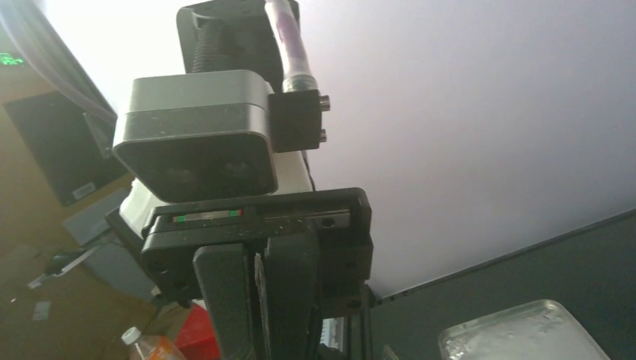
Operator: What depth would a depth sensor at the camera report for the spot at pixel (168, 156)?
Robot: 9.2 centimeters
Operator: How far back from the lens is the spot at pixel (502, 283)?
Robot: 56.2 centimeters
Operator: Depth difference? the spot at pixel (464, 344) vs. the spot at pixel (359, 252).
Robot: 34.4 centimeters
Operator: Which is nearer to us in this shot, the spot at pixel (226, 341) or the spot at pixel (400, 303)?
Robot: the spot at pixel (226, 341)
